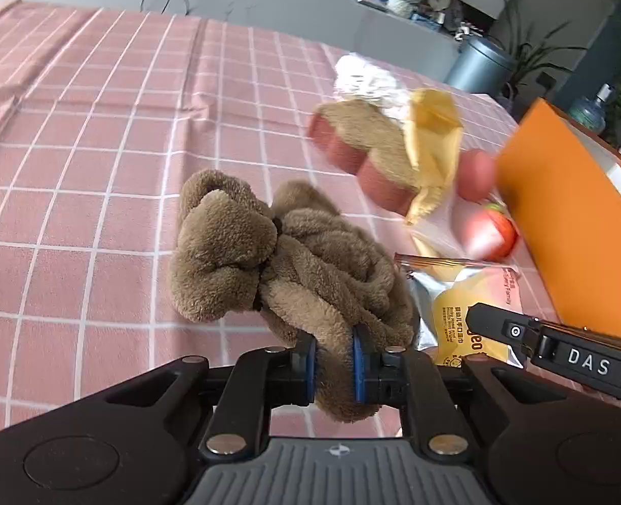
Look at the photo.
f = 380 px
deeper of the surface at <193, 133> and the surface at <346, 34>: The surface at <346, 34>
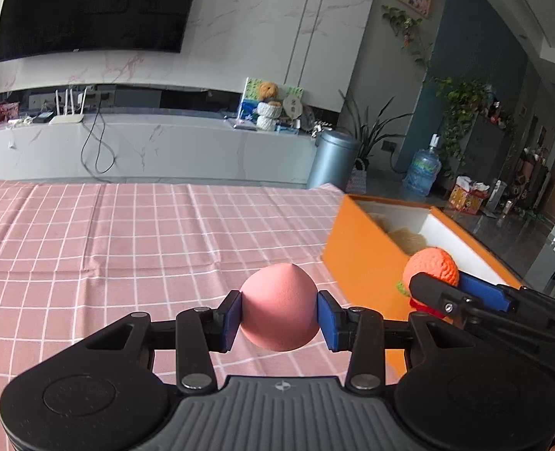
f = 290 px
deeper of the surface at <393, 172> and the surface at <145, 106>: The surface at <393, 172>
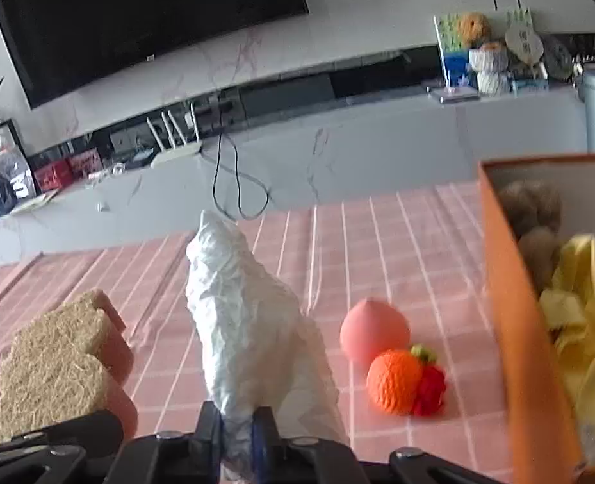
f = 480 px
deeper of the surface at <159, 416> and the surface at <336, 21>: The surface at <336, 21>
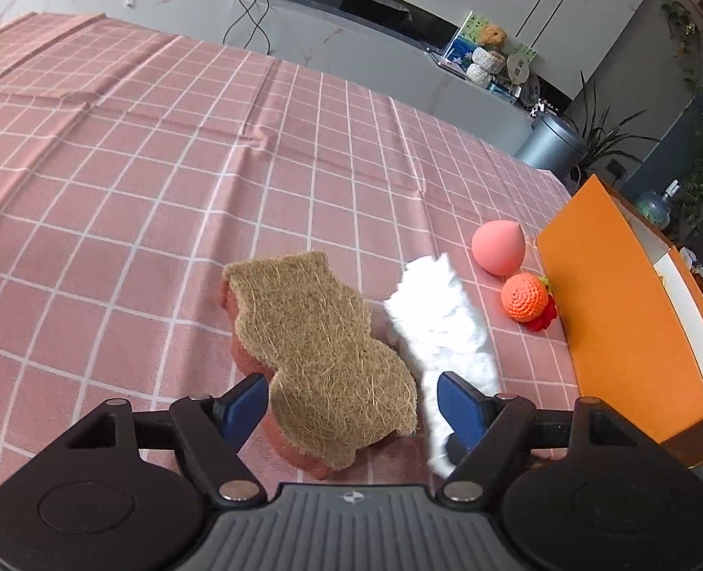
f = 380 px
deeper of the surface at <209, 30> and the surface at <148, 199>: The surface at <209, 30>
